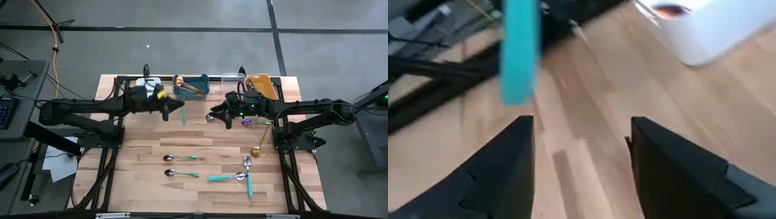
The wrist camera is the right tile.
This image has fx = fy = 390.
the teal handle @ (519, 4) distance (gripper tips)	9.9 cm
